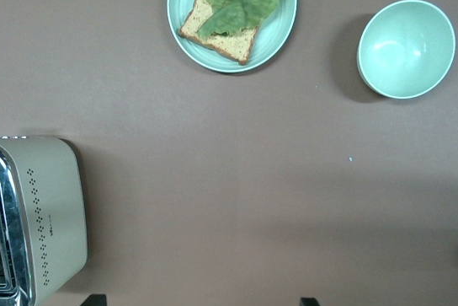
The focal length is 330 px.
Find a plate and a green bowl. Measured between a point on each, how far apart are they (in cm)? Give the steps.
Plate: at (274, 31), depth ≈ 51.1 cm
Green bowl: at (407, 42), depth ≈ 50.4 cm
Offset across the image ≈ 20.7 cm
Depth offset = 51.1 − 50.4 = 0.7 cm
Distance = √(offset across the image² + depth offset²) = √(20.7² + 0.7²) = 20.7 cm
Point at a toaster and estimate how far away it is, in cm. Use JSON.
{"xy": [20, 229], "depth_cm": 41.8}
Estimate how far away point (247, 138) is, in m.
0.555
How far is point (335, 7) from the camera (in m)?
0.512
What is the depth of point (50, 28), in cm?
54.2
